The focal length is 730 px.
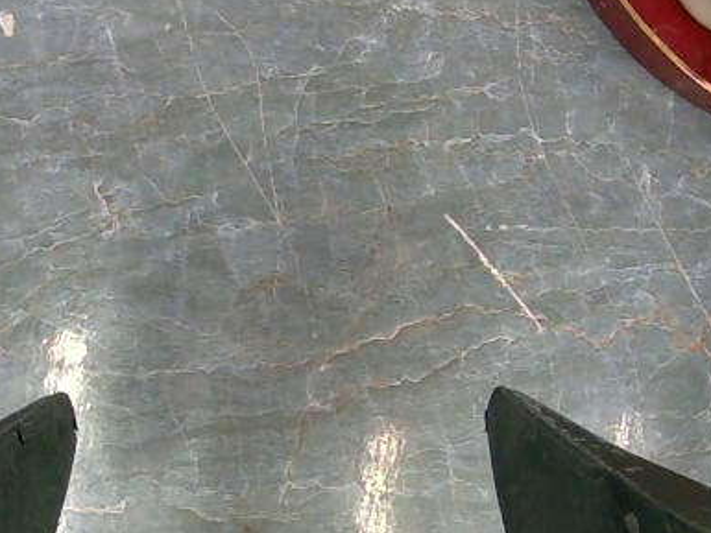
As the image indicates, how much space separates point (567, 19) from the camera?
0.353m

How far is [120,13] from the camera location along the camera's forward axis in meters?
0.300

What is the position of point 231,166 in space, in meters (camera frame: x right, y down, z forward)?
(-0.053, -0.042, 0.306)

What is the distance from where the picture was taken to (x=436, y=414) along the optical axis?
31.8cm

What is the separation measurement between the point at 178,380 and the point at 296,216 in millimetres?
85

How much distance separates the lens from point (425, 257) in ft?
1.062

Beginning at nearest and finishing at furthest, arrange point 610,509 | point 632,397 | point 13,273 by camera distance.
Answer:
1. point 610,509
2. point 13,273
3. point 632,397

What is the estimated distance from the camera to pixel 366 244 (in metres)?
0.318

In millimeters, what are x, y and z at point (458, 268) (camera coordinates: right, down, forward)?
(45, 1, 327)

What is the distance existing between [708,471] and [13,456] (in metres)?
0.332

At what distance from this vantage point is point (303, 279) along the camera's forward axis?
309 millimetres

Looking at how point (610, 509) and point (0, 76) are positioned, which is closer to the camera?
point (610, 509)

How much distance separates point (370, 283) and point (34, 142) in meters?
0.151

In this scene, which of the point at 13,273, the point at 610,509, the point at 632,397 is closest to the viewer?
the point at 610,509

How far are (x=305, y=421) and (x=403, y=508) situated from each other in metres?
0.058

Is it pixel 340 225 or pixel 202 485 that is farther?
pixel 340 225

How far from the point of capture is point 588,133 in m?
0.350

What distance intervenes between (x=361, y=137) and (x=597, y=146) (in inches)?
4.45

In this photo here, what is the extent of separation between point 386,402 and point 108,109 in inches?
6.71

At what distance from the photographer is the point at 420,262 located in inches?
12.72

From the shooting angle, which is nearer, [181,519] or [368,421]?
[181,519]

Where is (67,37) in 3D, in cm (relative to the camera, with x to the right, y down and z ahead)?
(-11.8, -9.4, 29.3)

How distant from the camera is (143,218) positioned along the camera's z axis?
29.4 cm
